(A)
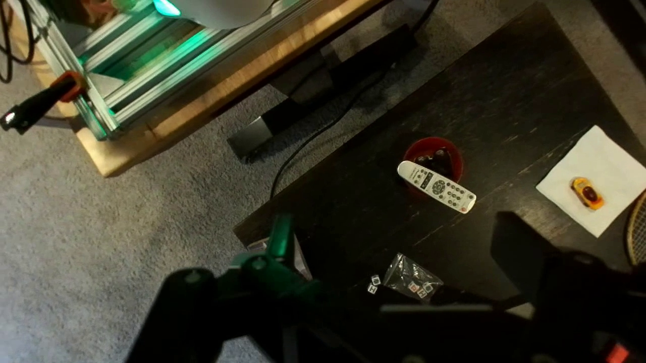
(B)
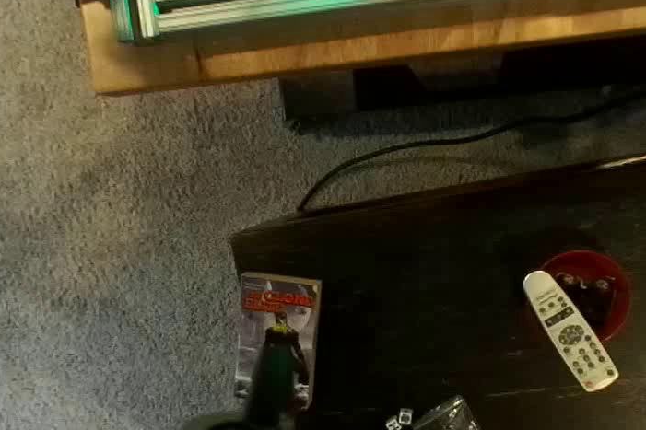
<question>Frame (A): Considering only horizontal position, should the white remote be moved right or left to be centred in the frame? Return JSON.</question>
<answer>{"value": "left"}</answer>
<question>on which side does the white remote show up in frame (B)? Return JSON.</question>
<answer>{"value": "right"}</answer>
